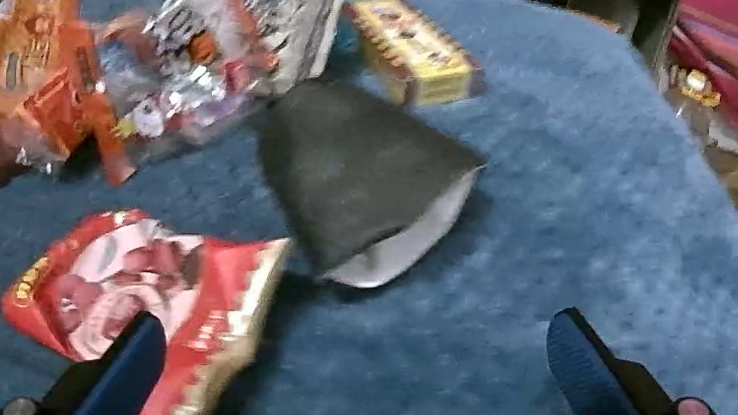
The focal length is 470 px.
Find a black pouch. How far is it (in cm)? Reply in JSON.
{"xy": [360, 186], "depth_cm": 17.0}
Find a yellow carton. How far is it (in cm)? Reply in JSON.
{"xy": [421, 49], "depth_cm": 30.6}
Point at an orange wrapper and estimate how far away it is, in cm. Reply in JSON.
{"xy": [40, 56], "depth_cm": 24.6}
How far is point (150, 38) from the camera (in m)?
0.22
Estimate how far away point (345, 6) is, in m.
0.35
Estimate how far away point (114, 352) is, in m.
0.08
